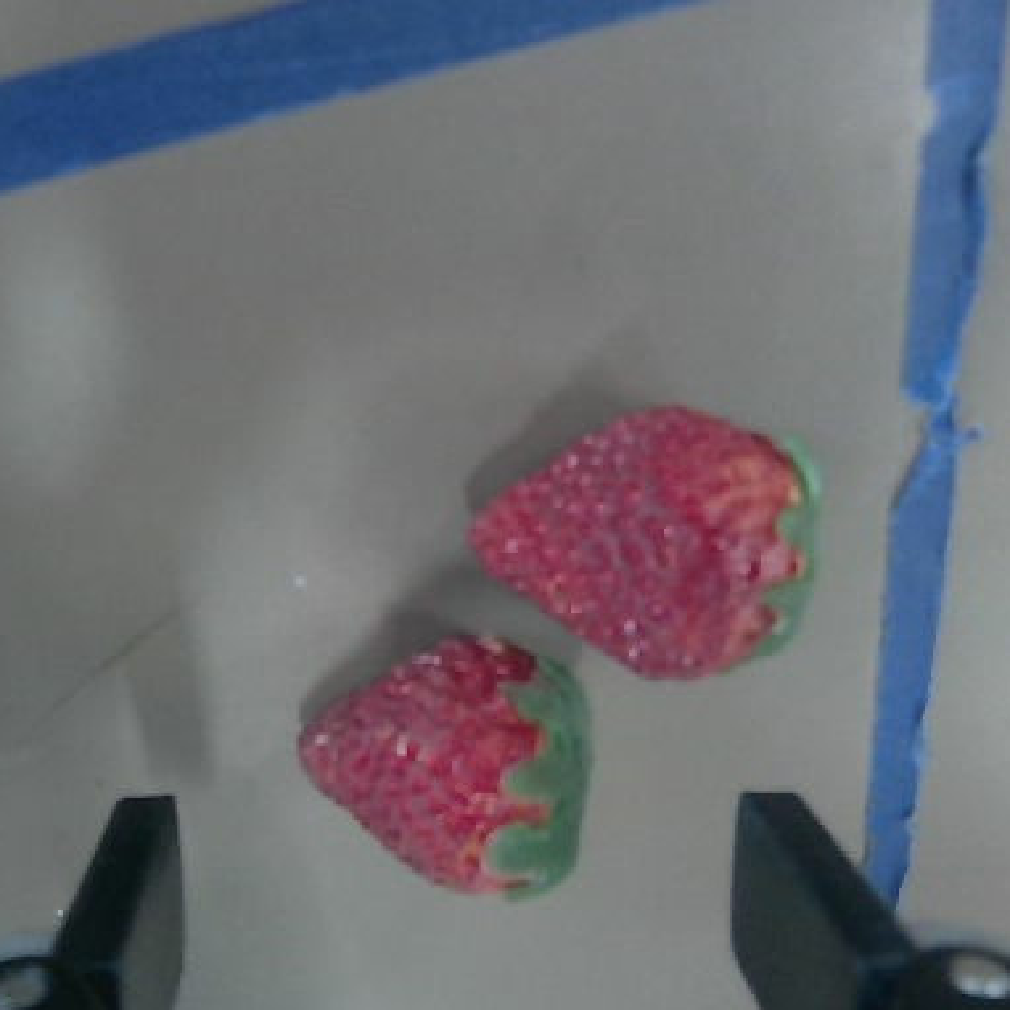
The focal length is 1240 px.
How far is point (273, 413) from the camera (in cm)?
13.7
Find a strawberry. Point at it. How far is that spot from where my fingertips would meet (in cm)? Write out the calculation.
Where the fingertips would meet: pixel (458, 846), depth ≈ 15.9 cm
Strawberry: pixel (458, 760), depth ≈ 14.2 cm
Ahead = object depth - fingertip depth = 14.2 - 15.9 = -1.7 cm
Right of the fingertips ≈ -0.1 cm
Down from the fingertips ≈ -1.4 cm
Total distance = √(ahead² + right² + down²) = √((-1.7)² + (-0.1)² + (-1.4)²) = 2.2 cm
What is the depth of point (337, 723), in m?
0.156
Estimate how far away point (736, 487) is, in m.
0.134
